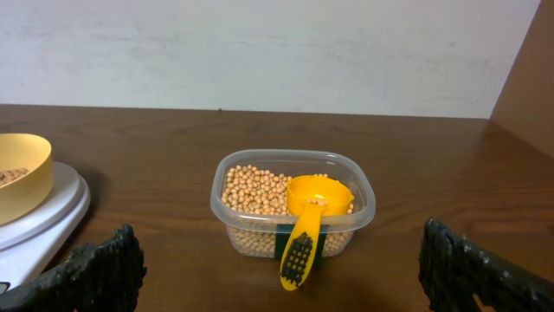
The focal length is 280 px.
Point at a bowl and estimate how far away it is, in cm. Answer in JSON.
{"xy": [26, 148], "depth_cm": 30.9}
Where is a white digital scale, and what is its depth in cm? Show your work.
Location: (35, 234)
Opposite edges: (19, 218), (58, 248)
Apparent size = sqrt((58 - 19)^2 + (248 - 218)^2) = 49 px
Real size: about 4.6 cm
Depth = focal length * real size / apparent size = 280 * 4.6 / 49 = 26.3 cm
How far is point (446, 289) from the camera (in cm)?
7.5
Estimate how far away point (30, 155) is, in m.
0.312
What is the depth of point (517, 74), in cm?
60.9
